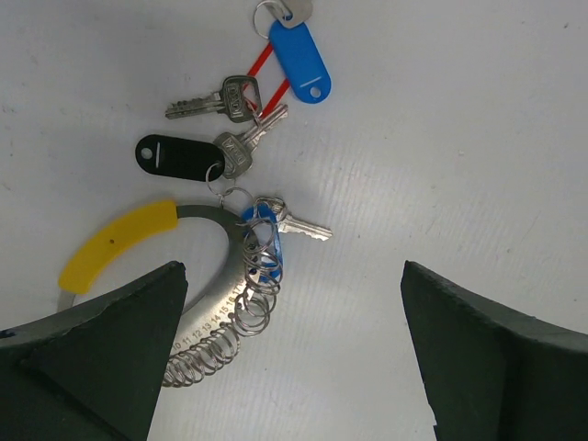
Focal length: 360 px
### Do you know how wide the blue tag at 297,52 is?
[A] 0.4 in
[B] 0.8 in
B

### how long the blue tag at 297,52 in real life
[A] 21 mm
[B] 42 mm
B

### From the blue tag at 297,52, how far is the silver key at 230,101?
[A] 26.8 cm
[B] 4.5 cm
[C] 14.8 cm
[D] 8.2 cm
B

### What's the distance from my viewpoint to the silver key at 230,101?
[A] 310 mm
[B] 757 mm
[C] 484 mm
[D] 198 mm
D

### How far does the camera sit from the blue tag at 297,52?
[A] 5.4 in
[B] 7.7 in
B

